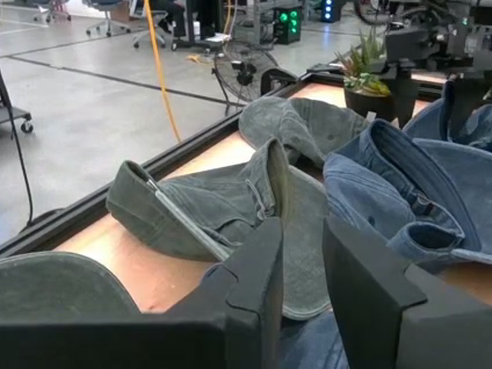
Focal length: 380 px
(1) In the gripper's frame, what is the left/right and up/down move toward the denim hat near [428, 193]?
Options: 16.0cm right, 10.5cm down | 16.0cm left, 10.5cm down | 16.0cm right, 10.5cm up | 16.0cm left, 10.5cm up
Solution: 16.0cm right, 10.5cm down
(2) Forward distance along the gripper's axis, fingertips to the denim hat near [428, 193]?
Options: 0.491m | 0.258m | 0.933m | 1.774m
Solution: 0.258m
